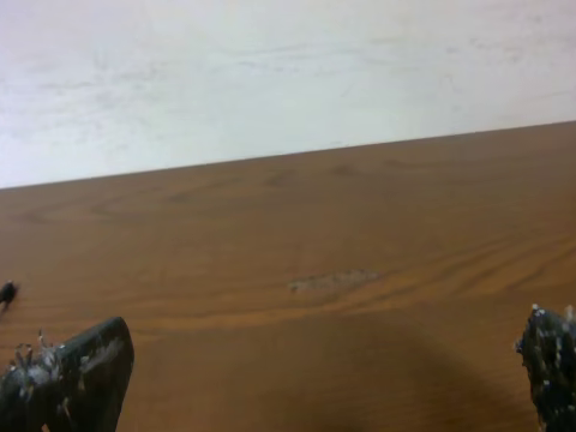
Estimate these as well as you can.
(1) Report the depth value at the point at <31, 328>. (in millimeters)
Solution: Roughly 359mm.
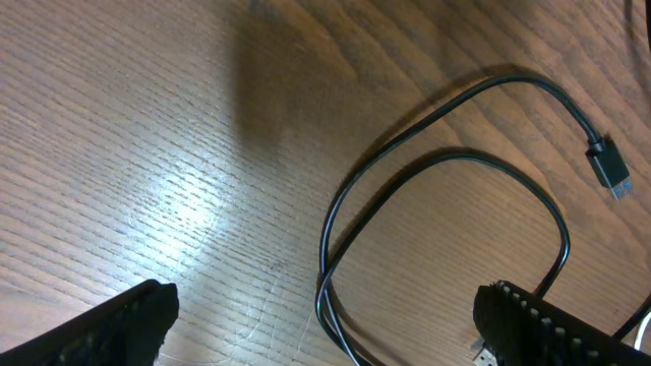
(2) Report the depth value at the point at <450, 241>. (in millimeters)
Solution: Roughly 201mm.
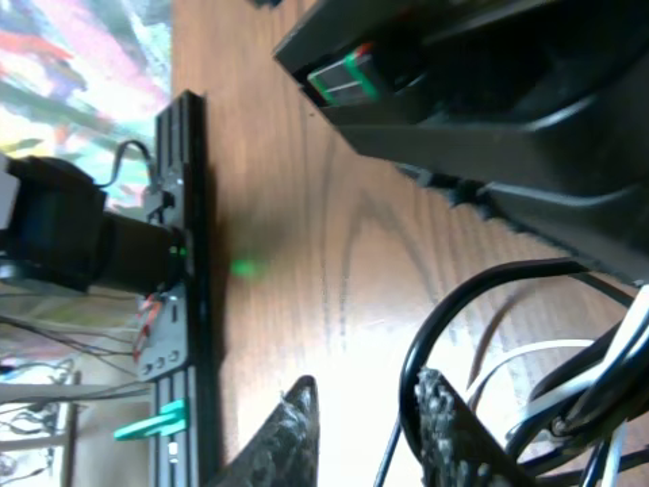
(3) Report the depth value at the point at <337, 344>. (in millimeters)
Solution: Roughly 293mm.
